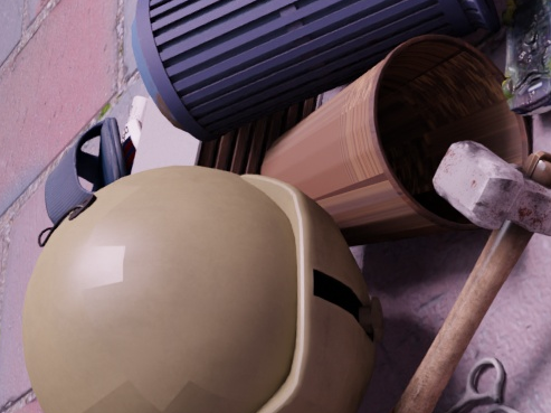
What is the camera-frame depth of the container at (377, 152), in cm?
73.9
